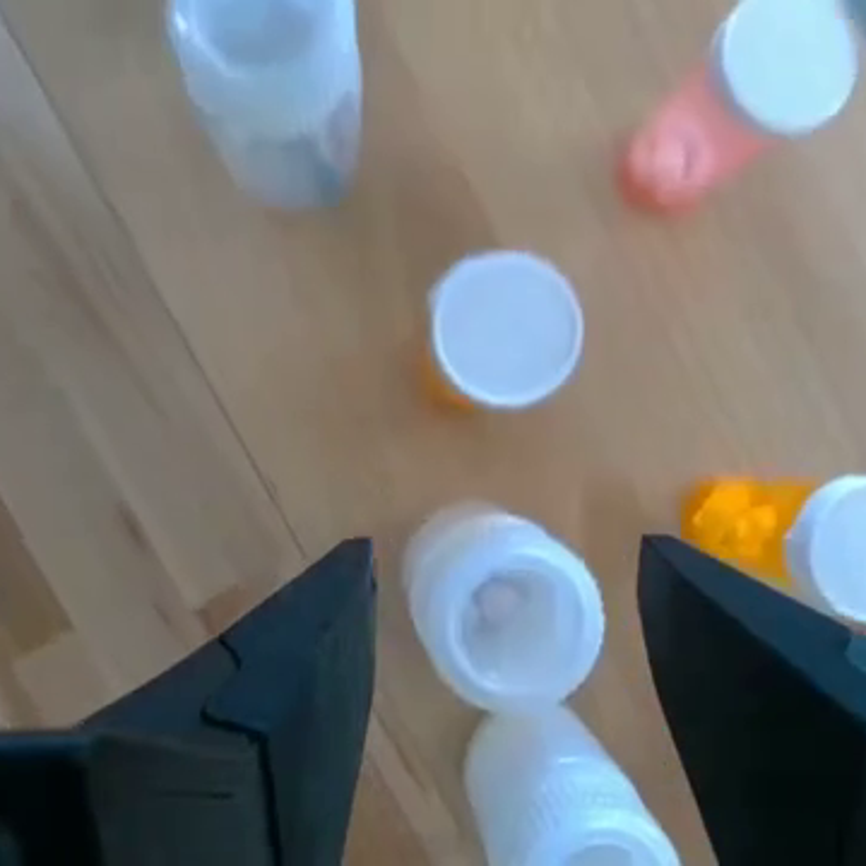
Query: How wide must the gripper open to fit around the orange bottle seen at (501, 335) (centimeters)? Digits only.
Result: 2.6
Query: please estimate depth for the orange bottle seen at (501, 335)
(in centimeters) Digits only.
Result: 13.0
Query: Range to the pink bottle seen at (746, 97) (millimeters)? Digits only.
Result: 146
